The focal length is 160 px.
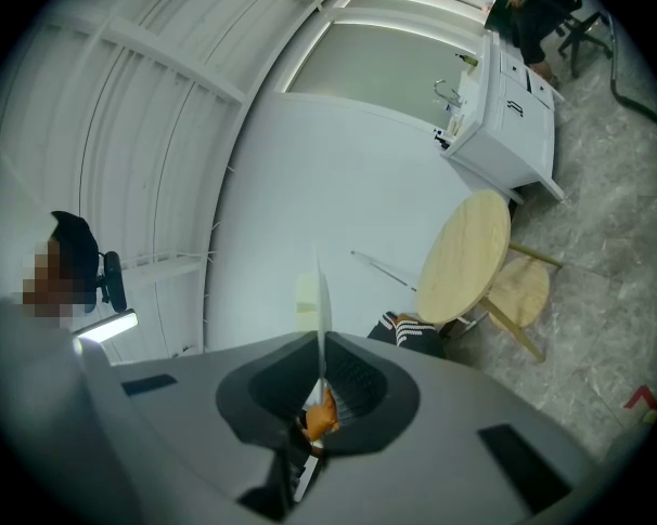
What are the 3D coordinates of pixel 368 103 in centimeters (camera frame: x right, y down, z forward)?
(33.4, -132.9, 100.7)

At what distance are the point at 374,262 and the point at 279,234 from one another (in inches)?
35.60

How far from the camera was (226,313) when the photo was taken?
2.024 m

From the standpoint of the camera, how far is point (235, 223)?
1630 millimetres

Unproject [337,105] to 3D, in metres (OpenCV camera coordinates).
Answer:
(0.081, -1.364, 1.078)

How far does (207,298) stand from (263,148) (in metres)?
2.159

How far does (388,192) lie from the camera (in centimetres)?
115.2

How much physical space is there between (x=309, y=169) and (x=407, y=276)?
1216 millimetres

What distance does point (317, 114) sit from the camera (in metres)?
1.142

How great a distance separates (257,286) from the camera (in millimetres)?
1723

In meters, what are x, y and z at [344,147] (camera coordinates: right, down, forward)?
(0.129, -0.936, 1.160)

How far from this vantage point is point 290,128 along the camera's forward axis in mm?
1236

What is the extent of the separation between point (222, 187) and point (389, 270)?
1968 millimetres

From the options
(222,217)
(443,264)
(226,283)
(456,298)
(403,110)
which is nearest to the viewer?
(456,298)

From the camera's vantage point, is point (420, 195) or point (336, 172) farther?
point (336, 172)

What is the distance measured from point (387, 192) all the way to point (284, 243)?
39.46 inches

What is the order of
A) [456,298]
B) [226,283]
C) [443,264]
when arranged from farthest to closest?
[226,283] → [443,264] → [456,298]

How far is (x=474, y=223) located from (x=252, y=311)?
2.127 meters

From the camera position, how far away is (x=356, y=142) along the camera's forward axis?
1123 mm

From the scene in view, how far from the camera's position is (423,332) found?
1011 millimetres

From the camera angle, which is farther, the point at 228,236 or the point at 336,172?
the point at 228,236

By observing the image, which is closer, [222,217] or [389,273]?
[389,273]

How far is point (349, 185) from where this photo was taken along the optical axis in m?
1.224
